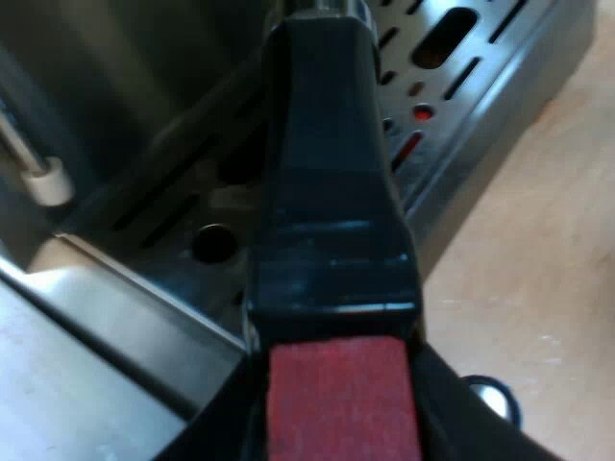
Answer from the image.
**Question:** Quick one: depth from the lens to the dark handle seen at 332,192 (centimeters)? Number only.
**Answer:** 9.3

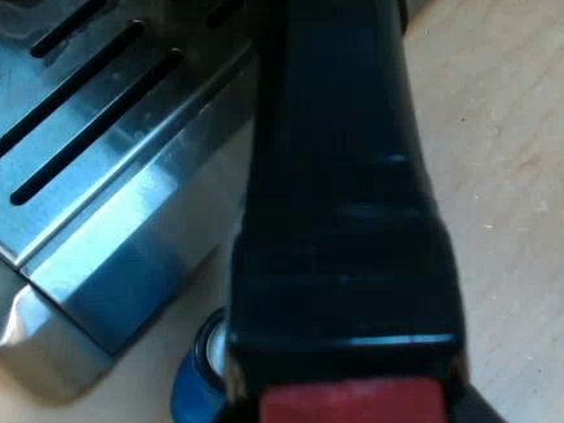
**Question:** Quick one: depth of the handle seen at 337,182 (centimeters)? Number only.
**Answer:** 9.5

